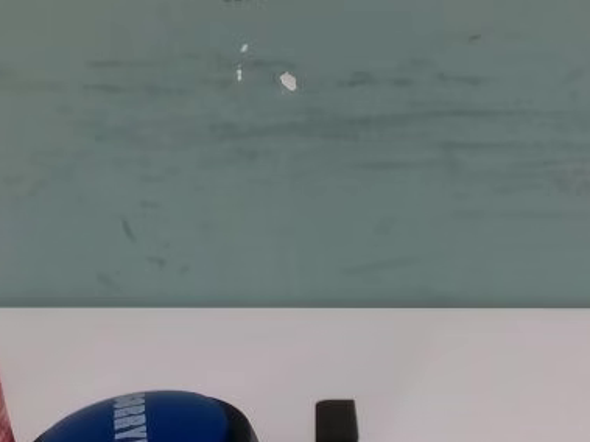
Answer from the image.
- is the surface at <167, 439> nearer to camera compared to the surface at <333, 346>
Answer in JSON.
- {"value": true}
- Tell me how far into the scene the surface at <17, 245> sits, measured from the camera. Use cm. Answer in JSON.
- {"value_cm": 56.8}
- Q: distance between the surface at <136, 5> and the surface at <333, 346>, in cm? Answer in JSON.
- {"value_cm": 20.6}
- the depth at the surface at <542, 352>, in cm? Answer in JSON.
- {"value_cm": 43.3}
